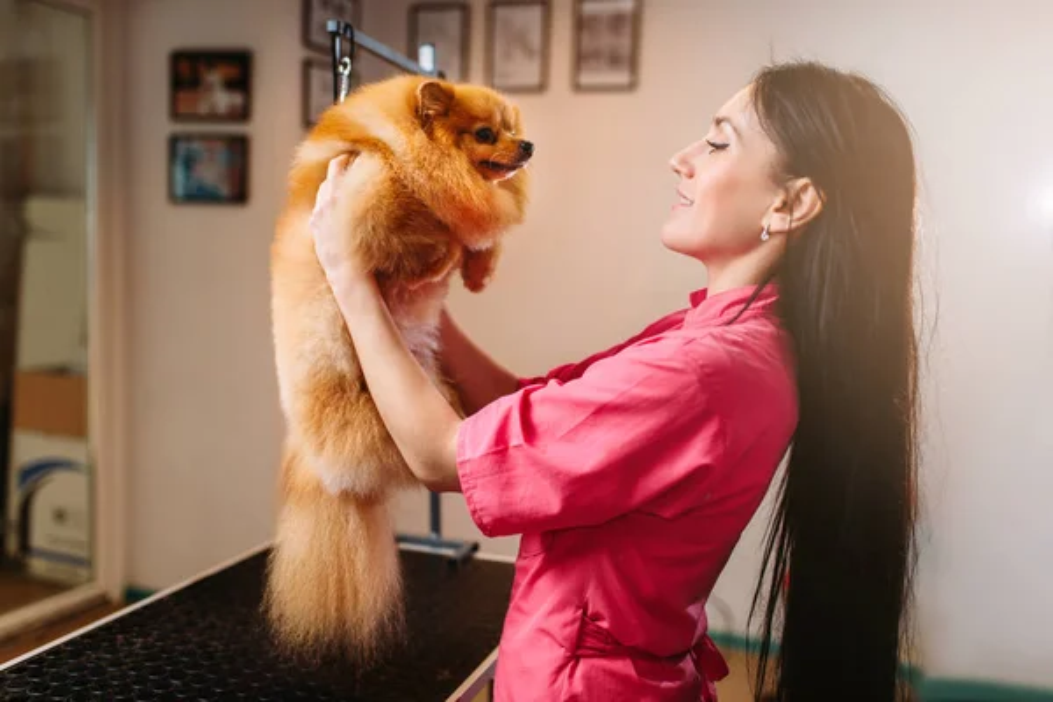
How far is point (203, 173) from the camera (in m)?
2.918
